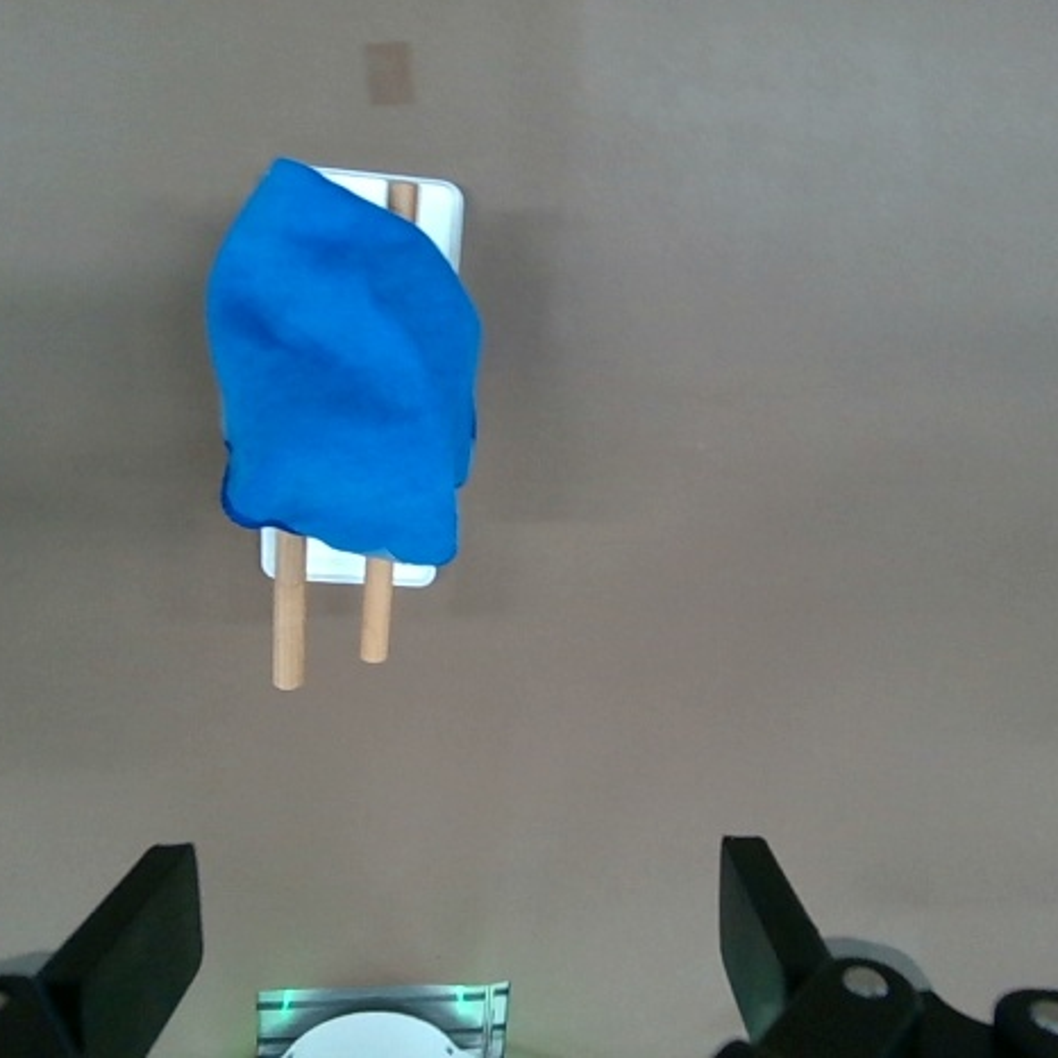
the towel grasp width (m): 0.12
sensor-to-rods distance (m): 0.42
